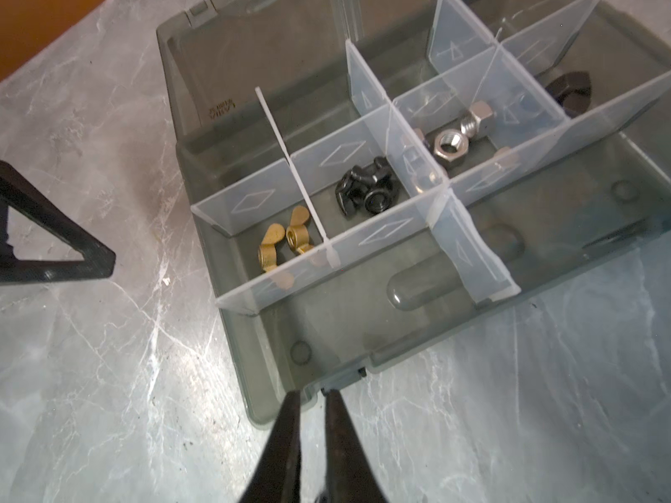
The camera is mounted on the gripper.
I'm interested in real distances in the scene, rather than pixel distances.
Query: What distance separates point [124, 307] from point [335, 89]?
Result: ~248 millimetres
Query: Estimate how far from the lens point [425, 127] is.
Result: ~221 millimetres
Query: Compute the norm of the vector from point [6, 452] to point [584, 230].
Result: ~460 millimetres
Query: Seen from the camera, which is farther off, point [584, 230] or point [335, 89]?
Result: Point [335, 89]
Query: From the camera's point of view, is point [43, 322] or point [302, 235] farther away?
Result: Point [43, 322]
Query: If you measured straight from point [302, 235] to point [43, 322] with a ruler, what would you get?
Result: ~253 millimetres
